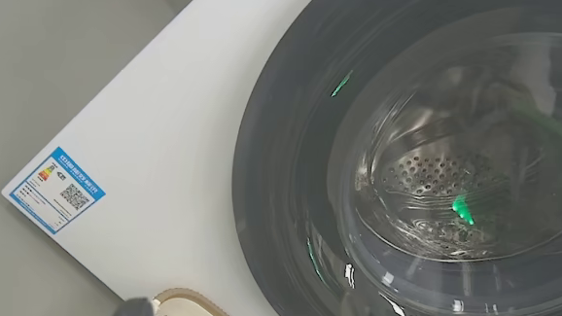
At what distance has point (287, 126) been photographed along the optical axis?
412 mm

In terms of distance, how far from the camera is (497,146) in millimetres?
469

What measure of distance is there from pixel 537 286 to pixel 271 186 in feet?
1.009

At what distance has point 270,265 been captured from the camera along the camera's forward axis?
1.560ft

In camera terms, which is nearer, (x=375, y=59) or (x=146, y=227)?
(x=375, y=59)

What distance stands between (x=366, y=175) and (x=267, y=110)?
0.450ft

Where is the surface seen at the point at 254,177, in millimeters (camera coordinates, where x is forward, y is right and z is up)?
(433, -24, -19)

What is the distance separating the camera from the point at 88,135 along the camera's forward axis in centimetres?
46.8

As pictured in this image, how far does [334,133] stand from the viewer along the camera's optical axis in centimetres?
42.9

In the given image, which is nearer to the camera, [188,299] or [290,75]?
[290,75]

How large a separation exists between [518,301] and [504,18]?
0.300 metres

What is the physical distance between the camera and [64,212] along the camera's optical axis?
516 millimetres

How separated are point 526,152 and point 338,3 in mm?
242

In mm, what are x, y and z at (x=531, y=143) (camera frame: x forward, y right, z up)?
(460, 233, 12)

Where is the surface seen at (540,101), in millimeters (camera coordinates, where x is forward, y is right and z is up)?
(437, 227, 48)

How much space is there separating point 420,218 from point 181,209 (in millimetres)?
254

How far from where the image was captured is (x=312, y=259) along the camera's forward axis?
0.471 meters

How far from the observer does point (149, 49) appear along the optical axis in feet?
1.387

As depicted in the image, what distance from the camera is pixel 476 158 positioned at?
47.8 centimetres

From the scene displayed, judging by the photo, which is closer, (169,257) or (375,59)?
(375,59)

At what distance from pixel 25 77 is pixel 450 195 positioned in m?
0.582
